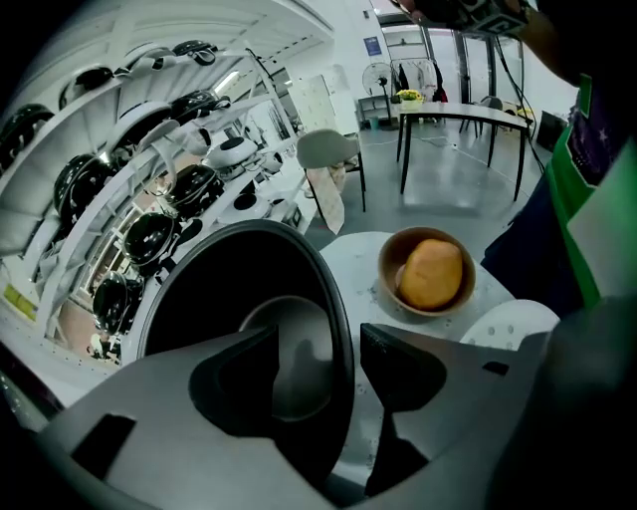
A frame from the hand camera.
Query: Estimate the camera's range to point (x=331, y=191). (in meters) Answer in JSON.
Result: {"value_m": 1.21}
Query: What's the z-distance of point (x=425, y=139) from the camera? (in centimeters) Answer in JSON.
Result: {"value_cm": 192}
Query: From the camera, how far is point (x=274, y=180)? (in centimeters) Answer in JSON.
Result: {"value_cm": 165}
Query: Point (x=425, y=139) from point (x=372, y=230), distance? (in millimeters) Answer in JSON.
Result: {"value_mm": 2376}
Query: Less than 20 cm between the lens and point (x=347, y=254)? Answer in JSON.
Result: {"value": false}
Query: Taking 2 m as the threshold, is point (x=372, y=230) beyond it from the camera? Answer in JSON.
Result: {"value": false}
